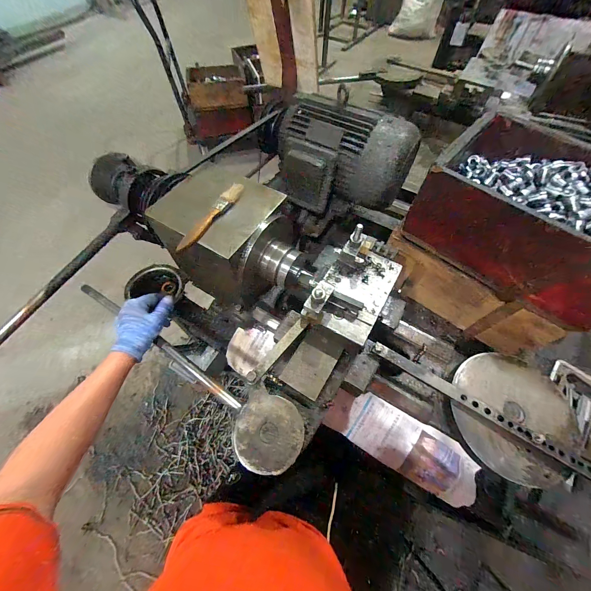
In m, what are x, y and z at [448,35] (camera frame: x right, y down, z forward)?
(1.118, -1.905, 1.956)

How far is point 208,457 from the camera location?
1.113m

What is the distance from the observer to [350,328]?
43.0 centimetres

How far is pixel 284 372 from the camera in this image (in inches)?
16.80

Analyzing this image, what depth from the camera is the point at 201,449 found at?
1125 millimetres

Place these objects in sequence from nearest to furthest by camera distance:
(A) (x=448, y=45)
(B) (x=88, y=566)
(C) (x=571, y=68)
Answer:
(C) (x=571, y=68) → (B) (x=88, y=566) → (A) (x=448, y=45)

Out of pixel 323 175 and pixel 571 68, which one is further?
pixel 571 68

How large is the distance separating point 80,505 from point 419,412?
4.671 feet

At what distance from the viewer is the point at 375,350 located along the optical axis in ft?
1.504

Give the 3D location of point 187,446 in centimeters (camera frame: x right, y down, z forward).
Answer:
(-45.9, 64.2, 113.4)

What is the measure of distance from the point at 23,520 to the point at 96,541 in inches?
47.42

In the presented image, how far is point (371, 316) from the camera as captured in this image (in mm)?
434

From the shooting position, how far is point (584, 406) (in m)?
0.532

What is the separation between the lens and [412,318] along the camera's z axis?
66.1 cm

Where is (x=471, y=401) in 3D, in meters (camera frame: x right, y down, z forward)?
(0.275, 0.166, 0.417)

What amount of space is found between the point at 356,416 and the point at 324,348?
0.181 metres

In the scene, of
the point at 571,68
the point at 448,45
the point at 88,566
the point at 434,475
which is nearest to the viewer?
the point at 434,475

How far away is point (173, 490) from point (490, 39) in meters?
3.301

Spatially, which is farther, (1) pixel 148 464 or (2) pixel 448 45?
(2) pixel 448 45

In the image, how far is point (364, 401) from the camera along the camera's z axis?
1.731ft

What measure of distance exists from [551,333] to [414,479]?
362 mm

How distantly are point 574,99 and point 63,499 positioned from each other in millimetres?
2301

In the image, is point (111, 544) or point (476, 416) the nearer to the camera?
point (476, 416)
